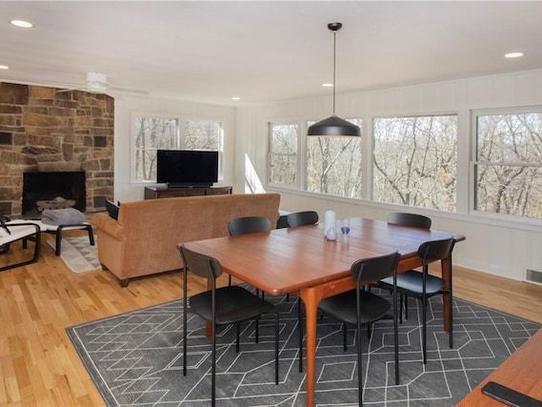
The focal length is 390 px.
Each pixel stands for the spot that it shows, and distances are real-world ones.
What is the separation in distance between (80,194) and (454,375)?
6.36m

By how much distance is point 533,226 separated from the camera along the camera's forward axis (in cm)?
451

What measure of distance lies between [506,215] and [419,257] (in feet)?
8.61

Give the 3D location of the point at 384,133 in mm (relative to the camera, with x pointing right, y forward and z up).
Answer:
(1762, 6127, 1084)

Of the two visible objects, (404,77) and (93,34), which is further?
(404,77)

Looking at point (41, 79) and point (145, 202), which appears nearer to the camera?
point (145, 202)

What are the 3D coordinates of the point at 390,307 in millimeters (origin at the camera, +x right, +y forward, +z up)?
(792, 2623, -692)

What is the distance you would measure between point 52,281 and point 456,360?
154 inches

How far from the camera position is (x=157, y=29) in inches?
125

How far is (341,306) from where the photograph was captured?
8.39 feet

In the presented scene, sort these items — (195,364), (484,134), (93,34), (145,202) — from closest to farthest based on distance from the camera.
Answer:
(195,364) → (93,34) → (145,202) → (484,134)

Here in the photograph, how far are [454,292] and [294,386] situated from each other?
252cm

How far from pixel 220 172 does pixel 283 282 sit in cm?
671

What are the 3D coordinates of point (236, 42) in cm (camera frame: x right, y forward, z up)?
(-31, 351, 145)

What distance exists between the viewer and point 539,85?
4.40 metres

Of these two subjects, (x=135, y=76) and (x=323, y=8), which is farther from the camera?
(x=135, y=76)

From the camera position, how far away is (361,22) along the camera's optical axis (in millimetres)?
2962

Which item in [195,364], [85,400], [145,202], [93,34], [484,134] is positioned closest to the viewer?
[85,400]

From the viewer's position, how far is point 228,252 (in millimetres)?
2735

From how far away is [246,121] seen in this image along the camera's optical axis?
855 centimetres

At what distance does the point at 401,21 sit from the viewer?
9.62 ft

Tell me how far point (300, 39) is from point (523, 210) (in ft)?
11.0

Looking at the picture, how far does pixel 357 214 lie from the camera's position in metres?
6.45
